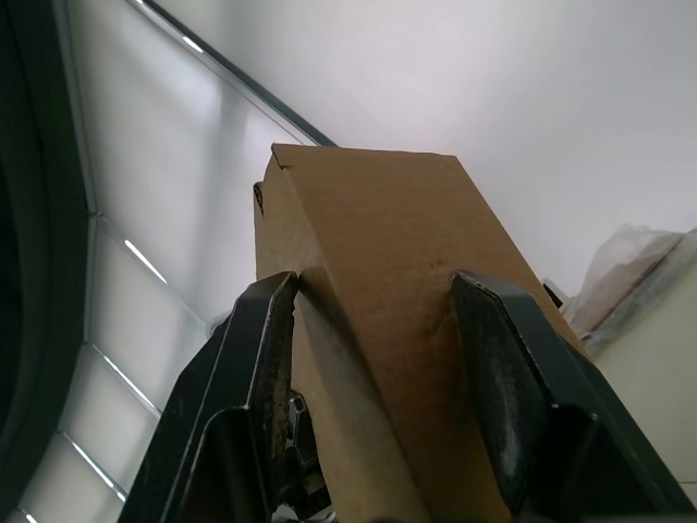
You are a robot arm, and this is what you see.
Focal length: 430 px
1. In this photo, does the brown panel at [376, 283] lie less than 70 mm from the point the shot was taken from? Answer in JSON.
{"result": false}
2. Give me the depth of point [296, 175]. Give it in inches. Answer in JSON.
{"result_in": 4.0}
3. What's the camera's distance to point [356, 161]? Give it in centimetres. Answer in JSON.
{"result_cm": 12.2}
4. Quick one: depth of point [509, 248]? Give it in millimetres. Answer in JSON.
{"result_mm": 122}
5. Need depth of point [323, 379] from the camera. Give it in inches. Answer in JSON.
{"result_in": 4.3}
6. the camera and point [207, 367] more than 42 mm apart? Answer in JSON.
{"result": true}
